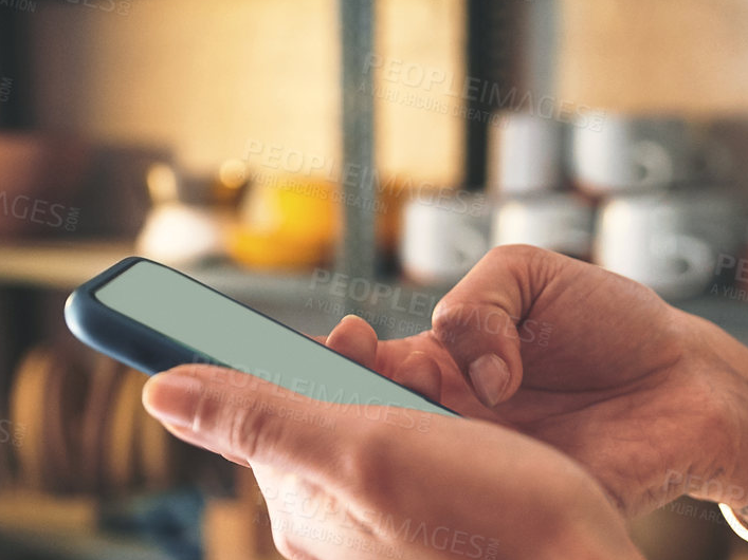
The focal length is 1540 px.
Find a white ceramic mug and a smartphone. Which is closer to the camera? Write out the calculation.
White ceramic mug: at (669, 239), depth ≈ 100.7 cm
Smartphone: at (217, 336), depth ≈ 52.9 cm
Comparison: 52.9 < 100.7
Closer to the camera: smartphone
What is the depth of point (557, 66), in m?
1.247
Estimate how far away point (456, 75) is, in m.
1.263
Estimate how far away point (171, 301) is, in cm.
53.4
